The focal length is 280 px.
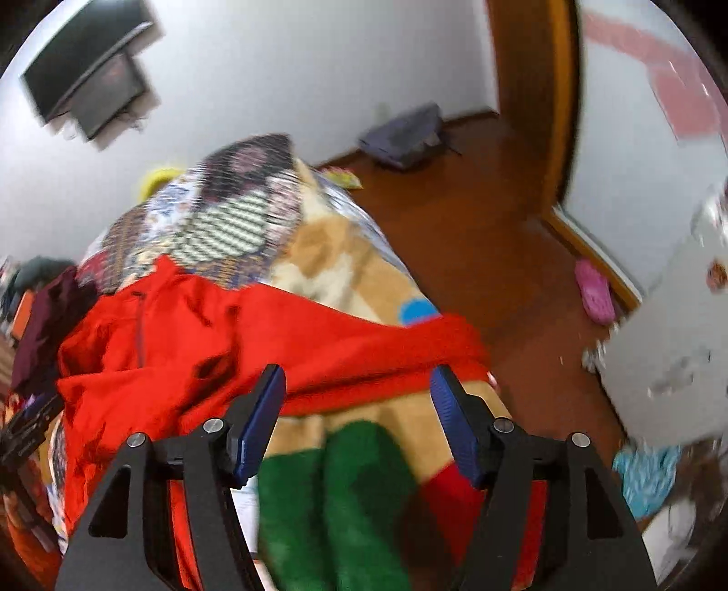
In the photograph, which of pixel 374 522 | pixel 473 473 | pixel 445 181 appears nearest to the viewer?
pixel 473 473

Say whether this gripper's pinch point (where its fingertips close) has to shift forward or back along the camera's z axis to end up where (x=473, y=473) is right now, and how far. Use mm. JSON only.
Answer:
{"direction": "back", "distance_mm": 65}

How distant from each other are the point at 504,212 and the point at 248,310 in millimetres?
1125

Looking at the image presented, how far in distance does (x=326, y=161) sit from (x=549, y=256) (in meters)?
1.255

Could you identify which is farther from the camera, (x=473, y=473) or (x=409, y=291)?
(x=409, y=291)

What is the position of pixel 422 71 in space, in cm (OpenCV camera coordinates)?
(39.1, -133.5, 117.3)

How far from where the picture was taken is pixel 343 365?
8.06 inches

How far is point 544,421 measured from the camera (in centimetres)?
57.6

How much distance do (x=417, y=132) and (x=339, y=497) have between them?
1.439m

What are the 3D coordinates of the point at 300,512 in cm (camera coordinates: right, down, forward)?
(-3.4, 13.3, 13.8)

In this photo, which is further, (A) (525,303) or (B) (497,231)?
(B) (497,231)

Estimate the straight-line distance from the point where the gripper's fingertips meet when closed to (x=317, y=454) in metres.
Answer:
0.083

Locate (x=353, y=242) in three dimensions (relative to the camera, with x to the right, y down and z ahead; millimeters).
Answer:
(-2, -71, 331)

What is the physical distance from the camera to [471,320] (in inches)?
31.51

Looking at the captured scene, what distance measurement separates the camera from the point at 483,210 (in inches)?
41.11

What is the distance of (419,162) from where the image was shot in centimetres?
125.6

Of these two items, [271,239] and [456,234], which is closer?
[271,239]

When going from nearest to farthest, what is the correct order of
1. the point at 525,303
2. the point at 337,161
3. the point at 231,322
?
the point at 231,322
the point at 525,303
the point at 337,161

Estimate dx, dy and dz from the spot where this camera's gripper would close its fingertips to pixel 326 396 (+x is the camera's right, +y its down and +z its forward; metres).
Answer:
(-0.022, 0.033, 0.068)

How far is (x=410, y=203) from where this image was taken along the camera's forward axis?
116.4 cm

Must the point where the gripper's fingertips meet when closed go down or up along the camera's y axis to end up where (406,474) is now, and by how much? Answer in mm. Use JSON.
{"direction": "down", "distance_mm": 74}

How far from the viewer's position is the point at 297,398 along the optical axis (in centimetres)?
19.8

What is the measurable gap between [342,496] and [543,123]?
6.128 feet

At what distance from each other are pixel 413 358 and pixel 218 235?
1.505 ft

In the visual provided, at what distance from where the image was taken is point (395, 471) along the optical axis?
0.502 ft

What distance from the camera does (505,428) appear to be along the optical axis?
0.231 feet

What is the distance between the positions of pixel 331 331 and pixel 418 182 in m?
1.221
